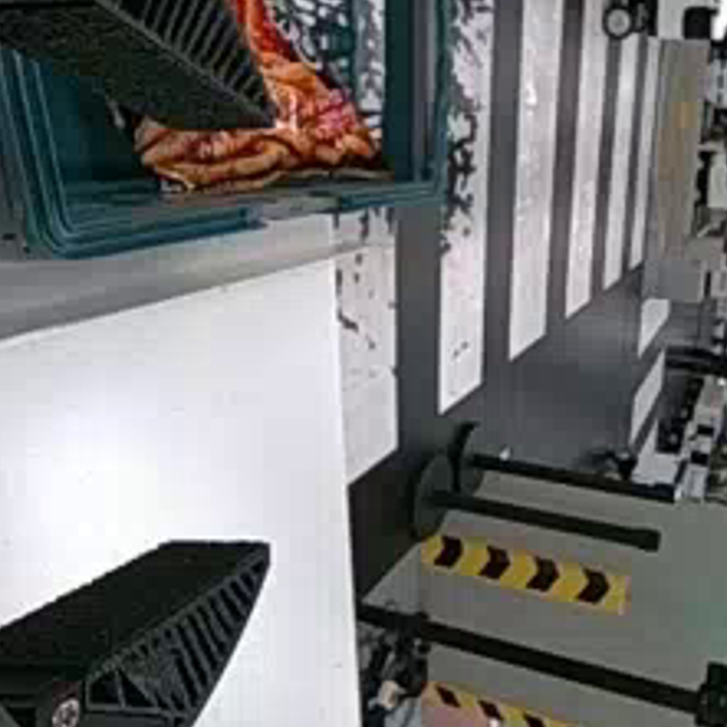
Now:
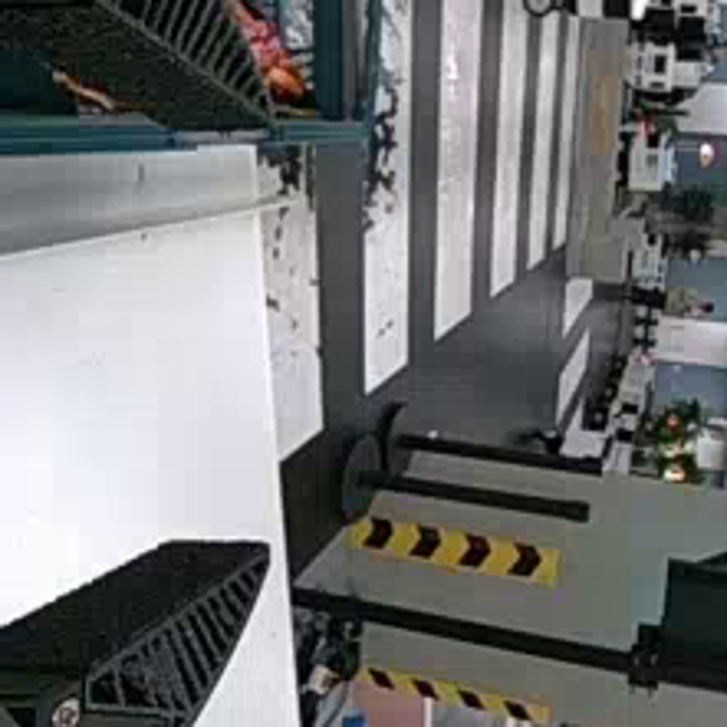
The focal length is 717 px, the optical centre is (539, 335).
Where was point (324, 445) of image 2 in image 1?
[397, 463]
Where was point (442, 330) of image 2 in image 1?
[517, 351]
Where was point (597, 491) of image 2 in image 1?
[667, 519]
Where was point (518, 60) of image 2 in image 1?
[596, 84]
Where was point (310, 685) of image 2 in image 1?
[379, 700]
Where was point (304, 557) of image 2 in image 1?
[375, 573]
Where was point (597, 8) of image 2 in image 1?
[677, 29]
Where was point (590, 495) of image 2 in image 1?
[660, 522]
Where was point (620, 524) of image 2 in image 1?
[691, 555]
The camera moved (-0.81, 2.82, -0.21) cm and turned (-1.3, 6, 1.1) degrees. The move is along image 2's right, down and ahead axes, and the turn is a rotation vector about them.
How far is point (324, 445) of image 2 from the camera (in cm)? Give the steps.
Same point in image 1: (397, 463)
Lens distortion: small
With the camera's turn undone = (397, 463) rotated by (1.3, -6, -1.1) degrees = (320, 453)
Shift in y = 453 - 445 = 8 px, too small to triangulate
Depth ≈ 242.2 cm
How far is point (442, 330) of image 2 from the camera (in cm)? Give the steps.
Same point in image 1: (517, 351)
Lens distortion: small
With the camera's turn undone = (517, 351) rotated by (1.3, -6, -1.1) degrees = (442, 336)
Shift in y = 336 - 330 = 6 px, too small to triangulate
Depth ≈ 350.1 cm
